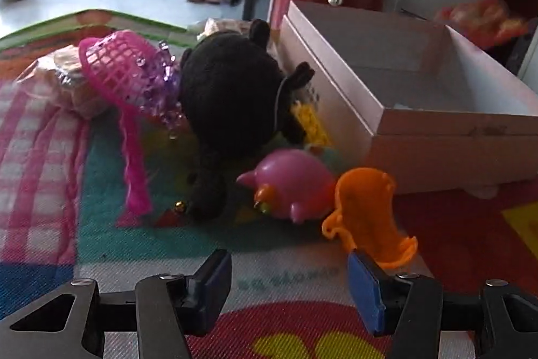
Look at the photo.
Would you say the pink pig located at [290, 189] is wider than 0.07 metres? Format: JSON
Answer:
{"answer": false}
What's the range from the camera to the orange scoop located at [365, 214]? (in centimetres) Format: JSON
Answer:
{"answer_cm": 19.7}
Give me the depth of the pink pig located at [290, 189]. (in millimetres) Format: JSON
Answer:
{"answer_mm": 201}
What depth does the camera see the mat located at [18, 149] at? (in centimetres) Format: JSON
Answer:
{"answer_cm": 21.9}
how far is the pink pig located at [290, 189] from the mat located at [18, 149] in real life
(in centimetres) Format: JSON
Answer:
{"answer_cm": 17.8}
